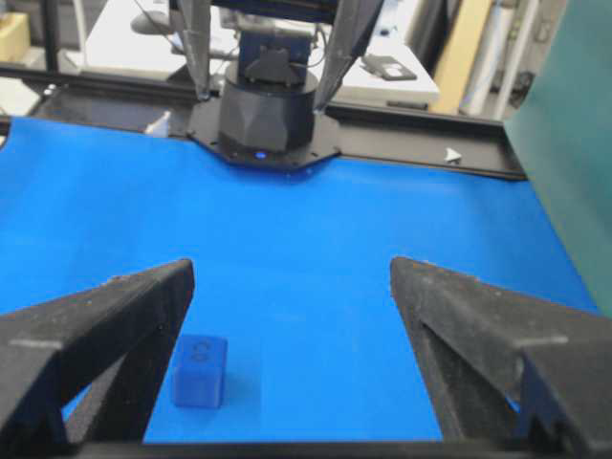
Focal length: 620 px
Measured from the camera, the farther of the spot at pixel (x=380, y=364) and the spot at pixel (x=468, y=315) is the spot at pixel (x=380, y=364).
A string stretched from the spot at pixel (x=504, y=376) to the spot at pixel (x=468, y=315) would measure 1.5 cm.
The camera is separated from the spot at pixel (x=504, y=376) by 9.2 cm.
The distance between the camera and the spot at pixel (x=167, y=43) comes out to 111.7 cm.
